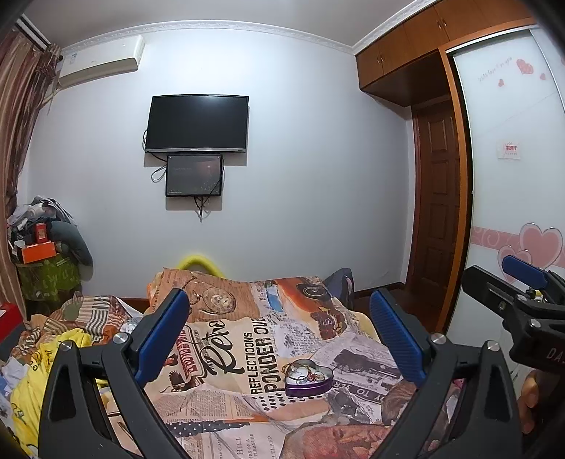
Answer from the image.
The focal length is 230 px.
**Seen from the camera, which is farther off, point (x=310, y=120) or point (x=229, y=295)?**
Point (x=310, y=120)

**Seen from the camera, which is farther off, point (x=371, y=163) or point (x=137, y=263)?**
Point (x=371, y=163)

**Seen from the camera, which is farther off, point (x=332, y=187) or point (x=259, y=417)?**
Point (x=332, y=187)

